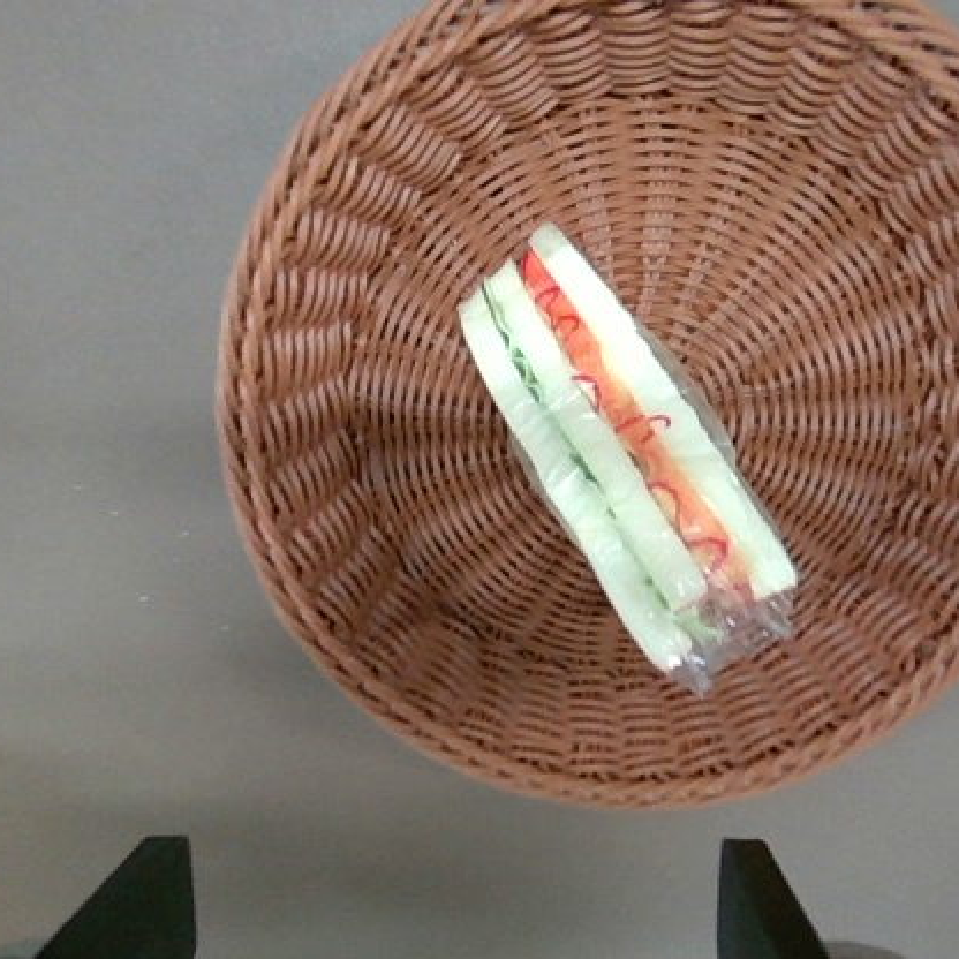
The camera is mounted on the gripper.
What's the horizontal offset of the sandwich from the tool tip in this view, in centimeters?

Right by 3.9 centimeters

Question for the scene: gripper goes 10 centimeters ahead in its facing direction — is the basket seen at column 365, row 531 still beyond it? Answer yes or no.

Yes

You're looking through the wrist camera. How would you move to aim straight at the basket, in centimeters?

Left by 5.1 centimeters; up by 3.4 centimeters

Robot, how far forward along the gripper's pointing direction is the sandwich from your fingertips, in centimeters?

About 10.3 centimeters

